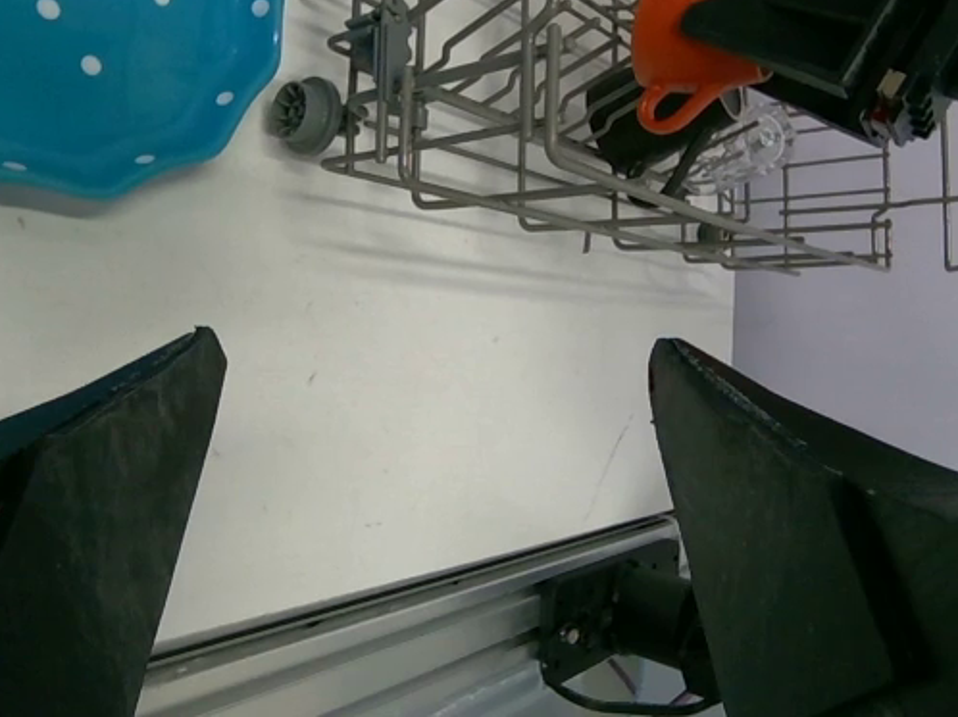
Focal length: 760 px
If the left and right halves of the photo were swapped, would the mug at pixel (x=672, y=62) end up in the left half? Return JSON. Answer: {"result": "yes"}
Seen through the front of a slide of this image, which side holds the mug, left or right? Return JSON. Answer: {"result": "right"}
